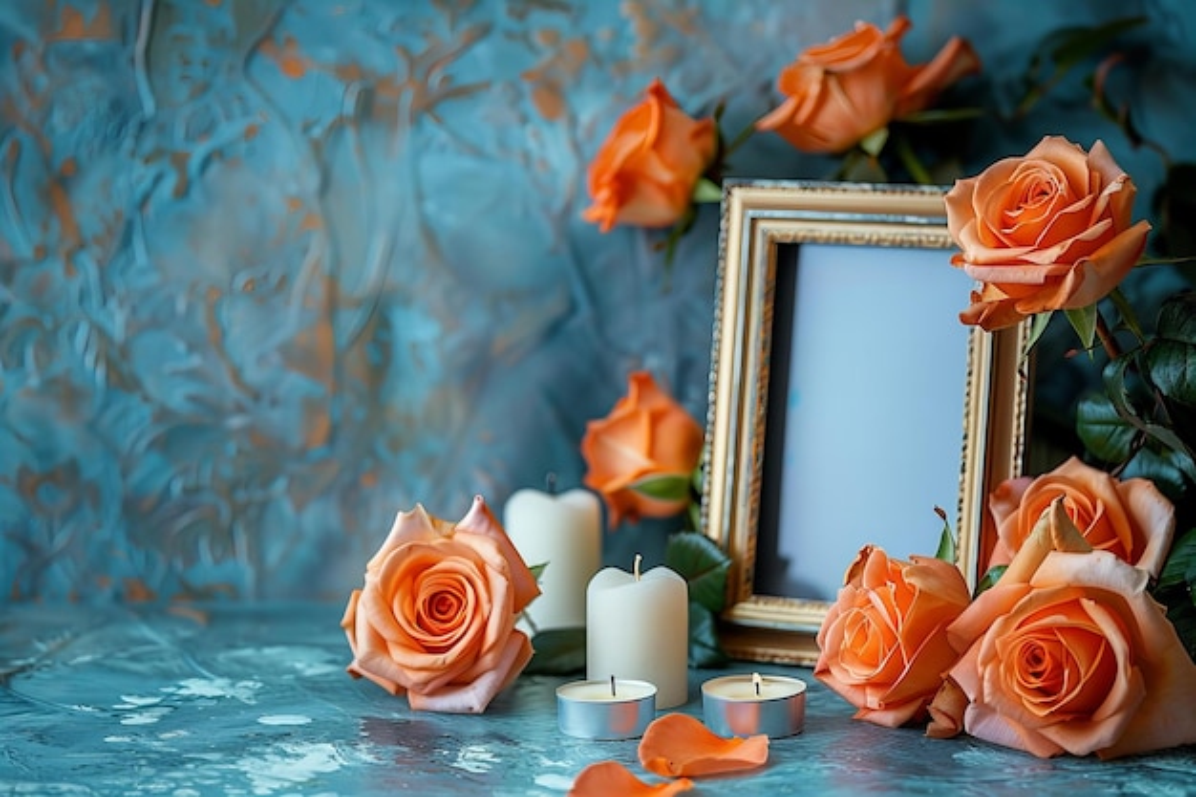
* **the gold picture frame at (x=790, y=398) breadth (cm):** 13.1
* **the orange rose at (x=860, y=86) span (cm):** 9.7
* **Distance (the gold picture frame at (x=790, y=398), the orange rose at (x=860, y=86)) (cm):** 13.6
